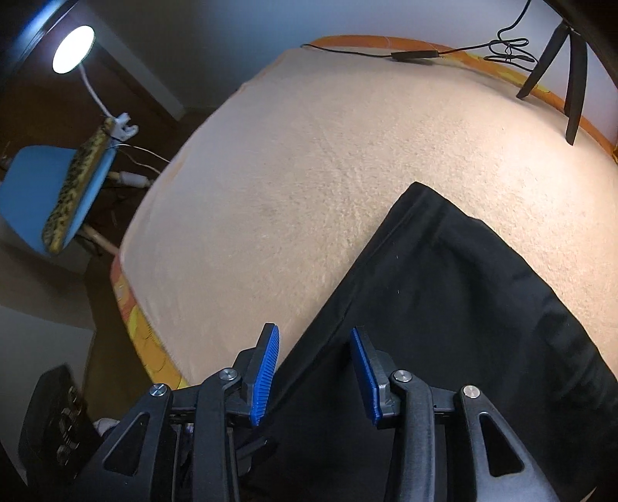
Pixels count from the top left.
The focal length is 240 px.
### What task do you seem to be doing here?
Handling or folding a black cloth

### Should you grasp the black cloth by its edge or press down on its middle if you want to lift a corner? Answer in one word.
Edge

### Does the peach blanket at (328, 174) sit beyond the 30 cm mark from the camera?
No.

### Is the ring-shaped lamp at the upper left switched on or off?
Switched on

